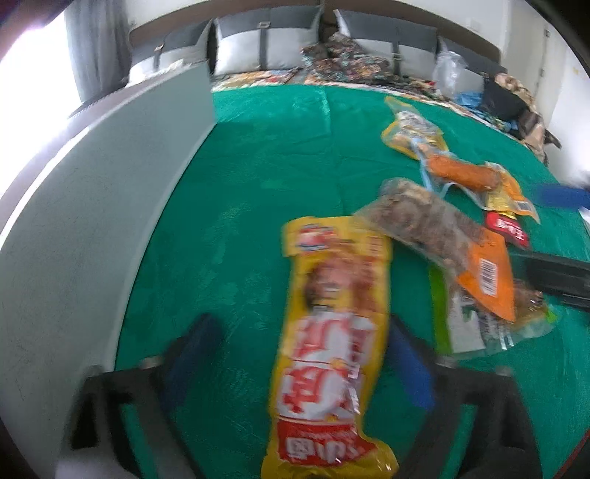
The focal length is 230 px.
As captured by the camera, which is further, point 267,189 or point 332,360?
point 267,189

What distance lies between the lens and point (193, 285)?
0.132m

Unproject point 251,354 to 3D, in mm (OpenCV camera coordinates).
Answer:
(-24, 53, 109)

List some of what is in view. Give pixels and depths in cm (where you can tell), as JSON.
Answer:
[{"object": "green-edged clear pack", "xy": [475, 324]}, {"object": "green bedspread", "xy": [265, 155], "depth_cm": 21.6}, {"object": "small red wrapper", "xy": [507, 228]}, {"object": "yellow pouch", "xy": [409, 129], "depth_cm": 22.3}, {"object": "pale grey panel", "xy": [110, 191], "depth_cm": 10.5}]

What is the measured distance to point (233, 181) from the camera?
191 millimetres

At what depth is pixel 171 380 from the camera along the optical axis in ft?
0.207

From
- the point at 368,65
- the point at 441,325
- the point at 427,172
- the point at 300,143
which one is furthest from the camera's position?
the point at 368,65

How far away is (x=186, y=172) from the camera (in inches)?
8.04

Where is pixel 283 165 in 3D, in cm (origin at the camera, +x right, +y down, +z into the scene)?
(-1.3, -8.3, 20.4)

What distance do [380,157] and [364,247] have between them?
0.144 metres

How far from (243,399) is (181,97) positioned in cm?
27.0

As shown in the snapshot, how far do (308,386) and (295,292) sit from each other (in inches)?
1.96

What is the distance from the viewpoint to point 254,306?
0.125m

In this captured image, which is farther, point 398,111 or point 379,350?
point 398,111

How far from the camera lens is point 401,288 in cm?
12.9

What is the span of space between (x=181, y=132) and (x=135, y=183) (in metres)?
0.095

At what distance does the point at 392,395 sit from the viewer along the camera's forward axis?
0.306ft

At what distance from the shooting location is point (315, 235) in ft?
0.439
